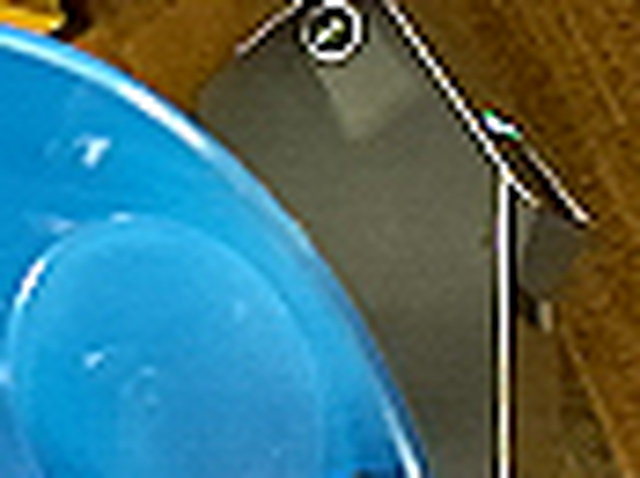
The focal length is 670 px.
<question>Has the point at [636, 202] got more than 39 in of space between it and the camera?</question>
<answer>No</answer>
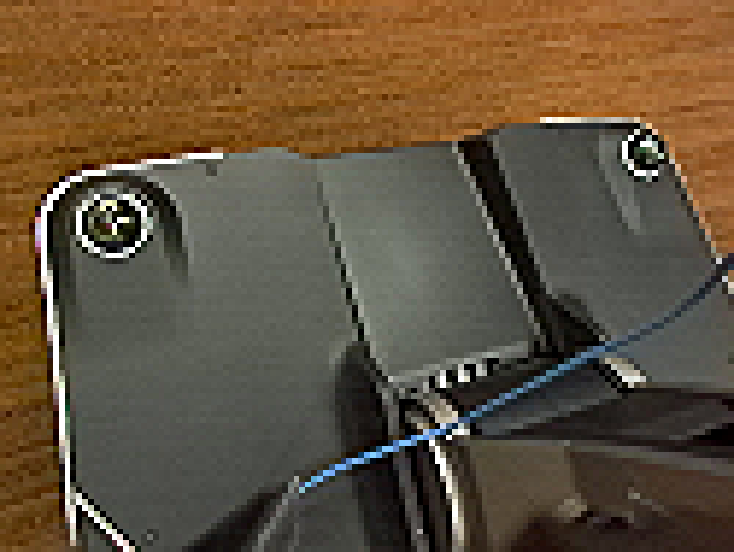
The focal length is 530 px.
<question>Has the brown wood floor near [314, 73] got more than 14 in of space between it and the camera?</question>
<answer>Yes</answer>
